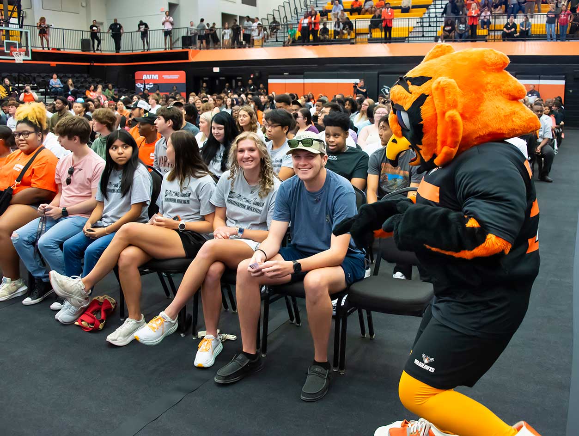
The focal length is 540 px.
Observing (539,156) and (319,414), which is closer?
(319,414)

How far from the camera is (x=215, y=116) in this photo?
482cm

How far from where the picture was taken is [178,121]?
4887mm

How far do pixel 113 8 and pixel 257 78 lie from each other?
442 inches

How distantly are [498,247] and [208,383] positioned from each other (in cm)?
182

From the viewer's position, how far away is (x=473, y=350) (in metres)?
1.73

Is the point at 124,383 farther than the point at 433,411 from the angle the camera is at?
Yes

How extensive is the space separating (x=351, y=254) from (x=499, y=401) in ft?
3.35

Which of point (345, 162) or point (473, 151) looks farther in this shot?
point (345, 162)

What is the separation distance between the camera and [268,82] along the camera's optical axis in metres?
19.0

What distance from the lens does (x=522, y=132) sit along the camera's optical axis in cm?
170

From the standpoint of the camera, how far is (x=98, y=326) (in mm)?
3473

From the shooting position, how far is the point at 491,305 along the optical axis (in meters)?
1.69

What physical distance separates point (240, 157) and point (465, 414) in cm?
208

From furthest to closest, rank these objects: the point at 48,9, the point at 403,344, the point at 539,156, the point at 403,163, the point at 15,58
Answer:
the point at 48,9, the point at 15,58, the point at 539,156, the point at 403,163, the point at 403,344

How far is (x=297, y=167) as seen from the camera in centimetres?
287

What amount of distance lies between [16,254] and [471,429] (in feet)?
11.8

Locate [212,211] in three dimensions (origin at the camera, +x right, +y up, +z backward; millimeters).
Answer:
(-508, 40, -3609)

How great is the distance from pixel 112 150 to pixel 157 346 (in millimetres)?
1421

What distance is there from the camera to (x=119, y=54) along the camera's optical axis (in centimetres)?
2239

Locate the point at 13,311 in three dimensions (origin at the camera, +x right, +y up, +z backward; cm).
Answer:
(-194, -66, -383)

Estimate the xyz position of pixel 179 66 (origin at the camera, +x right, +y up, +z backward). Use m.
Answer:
(-4.25, 5.84, -21.05)

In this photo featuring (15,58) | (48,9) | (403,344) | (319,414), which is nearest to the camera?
(319,414)
